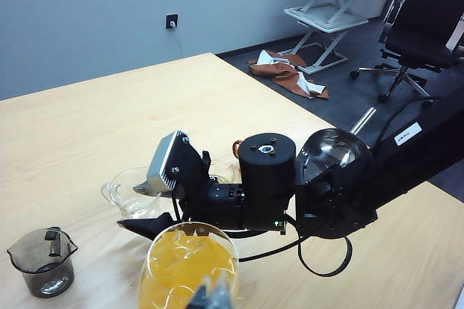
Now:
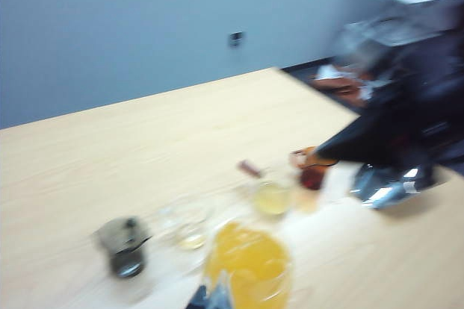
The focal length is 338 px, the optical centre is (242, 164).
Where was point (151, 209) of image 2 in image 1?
[79, 213]
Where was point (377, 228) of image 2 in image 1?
hidden
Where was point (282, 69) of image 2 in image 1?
[221, 54]
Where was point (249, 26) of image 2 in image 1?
[184, 8]
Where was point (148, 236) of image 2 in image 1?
[76, 247]
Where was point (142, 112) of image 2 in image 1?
[64, 102]
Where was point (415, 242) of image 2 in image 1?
hidden
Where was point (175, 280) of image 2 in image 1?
[111, 292]
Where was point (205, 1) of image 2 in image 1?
out of view
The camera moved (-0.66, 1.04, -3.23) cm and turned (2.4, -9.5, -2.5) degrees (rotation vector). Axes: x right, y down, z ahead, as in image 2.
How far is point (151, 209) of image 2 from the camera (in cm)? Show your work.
Same point in image 1: (79, 213)
Lens distortion: small
With the camera's turn undone = (79, 213) rotated by (-2.4, 9.5, 2.5) degrees = (141, 218)
Disparity in x = 141 - 151 = -10 px
Pixels from centre = 141 - 242 = -101 px
Depth = (focal length × move right - pixels from centre × move ahead) / disparity = (338 × (-0.66) - (-101) × (-3.23)) / (-10) = (-223.08 - 326.23) / (-10) = -549.31 / (-10) = 54.9 cm
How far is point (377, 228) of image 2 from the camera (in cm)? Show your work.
Same point in image 1: hidden, so can't triangulate
Depth by eye ≈ 57.1 cm
